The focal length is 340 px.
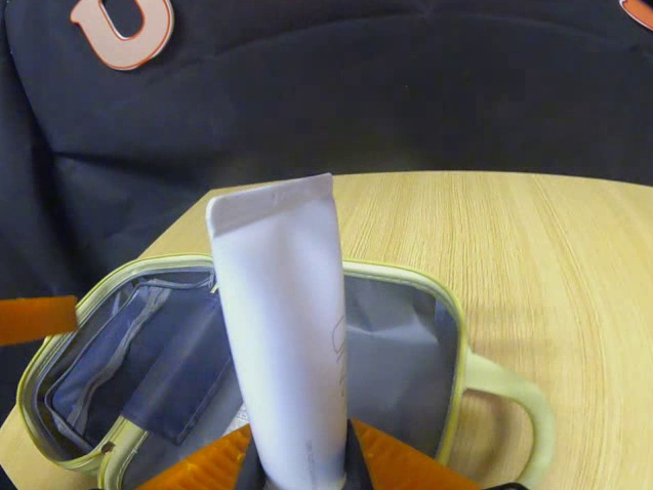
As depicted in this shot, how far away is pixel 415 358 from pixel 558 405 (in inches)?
5.40

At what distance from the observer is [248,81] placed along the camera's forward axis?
0.464 meters

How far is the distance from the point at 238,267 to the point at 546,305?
309 mm

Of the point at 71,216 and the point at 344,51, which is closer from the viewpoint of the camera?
the point at 344,51

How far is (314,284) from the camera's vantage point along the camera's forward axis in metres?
0.088

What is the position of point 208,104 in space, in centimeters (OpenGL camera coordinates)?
(-20.0, 29.1, -51.0)

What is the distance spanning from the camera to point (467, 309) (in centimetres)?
29.4

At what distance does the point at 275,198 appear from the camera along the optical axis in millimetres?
81

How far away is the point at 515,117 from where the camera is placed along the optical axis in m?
0.392

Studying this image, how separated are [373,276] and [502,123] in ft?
1.165

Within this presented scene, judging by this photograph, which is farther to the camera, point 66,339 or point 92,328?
point 92,328

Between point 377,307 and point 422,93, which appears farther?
point 422,93

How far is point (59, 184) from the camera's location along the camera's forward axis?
66.3 cm

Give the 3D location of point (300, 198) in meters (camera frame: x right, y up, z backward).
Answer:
(-0.007, 0.014, -0.086)

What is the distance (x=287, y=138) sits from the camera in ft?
1.781

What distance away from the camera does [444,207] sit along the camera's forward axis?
44.8 cm

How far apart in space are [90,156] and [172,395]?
74.1 centimetres

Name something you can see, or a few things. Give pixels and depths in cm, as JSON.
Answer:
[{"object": "white tube", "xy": [283, 326], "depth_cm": 8.4}, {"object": "open suitcase", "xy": [454, 315], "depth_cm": 21.4}]
